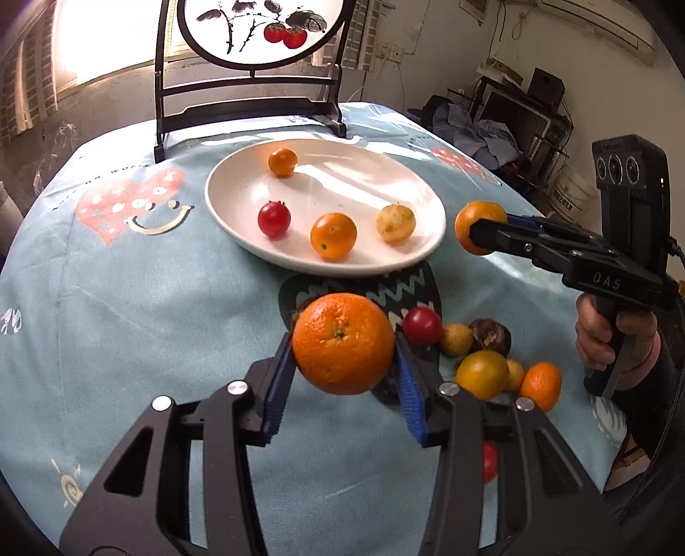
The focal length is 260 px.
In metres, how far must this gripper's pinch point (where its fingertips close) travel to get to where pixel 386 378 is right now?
0.047

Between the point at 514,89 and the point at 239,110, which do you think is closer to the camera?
the point at 239,110

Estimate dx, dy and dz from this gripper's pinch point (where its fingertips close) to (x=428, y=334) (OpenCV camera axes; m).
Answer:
(0.063, 0.011, 0.050)

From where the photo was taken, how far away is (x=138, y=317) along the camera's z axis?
0.151 m

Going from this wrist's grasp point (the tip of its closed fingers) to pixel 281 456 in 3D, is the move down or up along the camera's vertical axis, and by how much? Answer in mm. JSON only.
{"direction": "down", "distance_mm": 73}

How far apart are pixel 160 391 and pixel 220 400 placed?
0.105 metres

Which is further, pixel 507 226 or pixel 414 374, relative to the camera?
pixel 507 226

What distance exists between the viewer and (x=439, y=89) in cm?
120.8

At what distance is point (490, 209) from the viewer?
0.507 feet

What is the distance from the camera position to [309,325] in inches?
4.06

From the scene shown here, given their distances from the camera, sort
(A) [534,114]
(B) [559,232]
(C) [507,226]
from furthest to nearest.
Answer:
(A) [534,114] → (B) [559,232] → (C) [507,226]

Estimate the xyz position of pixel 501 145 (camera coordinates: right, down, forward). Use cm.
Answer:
(74.9, -59.4, 97.0)

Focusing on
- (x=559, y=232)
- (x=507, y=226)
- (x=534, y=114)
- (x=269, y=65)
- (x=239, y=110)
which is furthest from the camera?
(x=534, y=114)

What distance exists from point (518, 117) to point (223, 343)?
1.686m

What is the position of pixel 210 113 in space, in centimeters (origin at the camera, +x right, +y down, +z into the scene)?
(-23.7, -28.3, 36.7)

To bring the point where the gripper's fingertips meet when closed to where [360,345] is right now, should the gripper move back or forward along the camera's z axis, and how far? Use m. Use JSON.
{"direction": "back", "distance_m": 0.033}

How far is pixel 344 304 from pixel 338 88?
0.506 meters

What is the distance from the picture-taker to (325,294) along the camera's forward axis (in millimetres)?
209

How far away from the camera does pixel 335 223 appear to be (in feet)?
0.676

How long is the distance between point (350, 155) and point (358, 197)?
95mm

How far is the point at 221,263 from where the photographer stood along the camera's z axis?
0.206 meters

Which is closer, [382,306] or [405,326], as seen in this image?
[405,326]

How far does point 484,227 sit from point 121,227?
1.058ft

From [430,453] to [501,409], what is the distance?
3.90 inches

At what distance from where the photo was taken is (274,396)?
7.7 cm

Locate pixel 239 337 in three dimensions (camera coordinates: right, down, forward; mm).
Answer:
(-71, 46, 168)

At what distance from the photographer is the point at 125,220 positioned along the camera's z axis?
0.207m
